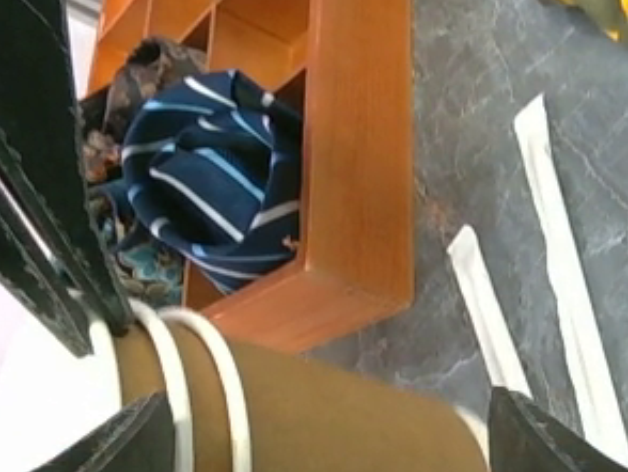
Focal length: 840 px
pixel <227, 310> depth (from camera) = 31.8 cm
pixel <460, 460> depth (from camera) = 21.0 cm
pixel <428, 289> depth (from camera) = 30.1 cm
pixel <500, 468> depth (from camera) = 13.4 cm
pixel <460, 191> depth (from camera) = 30.3 cm
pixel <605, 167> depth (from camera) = 25.2 cm
